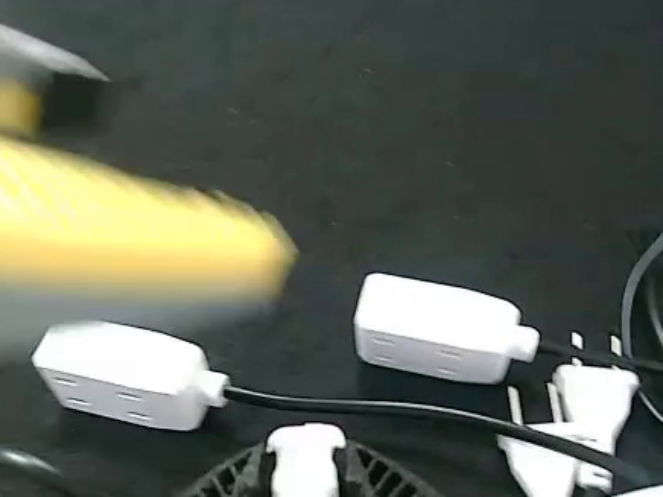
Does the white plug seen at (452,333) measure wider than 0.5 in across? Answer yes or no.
yes
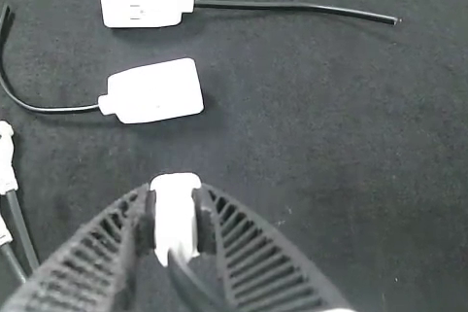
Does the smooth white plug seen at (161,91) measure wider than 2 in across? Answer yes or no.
no
